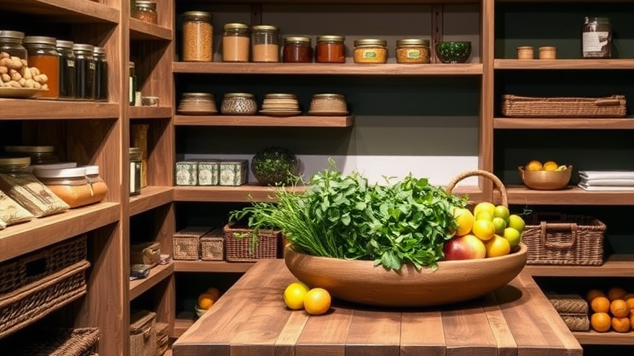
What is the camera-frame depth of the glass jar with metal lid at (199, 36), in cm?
374.4
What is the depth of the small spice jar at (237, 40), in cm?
372.9
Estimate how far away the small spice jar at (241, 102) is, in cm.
374.4
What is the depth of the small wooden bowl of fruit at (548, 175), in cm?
363.5
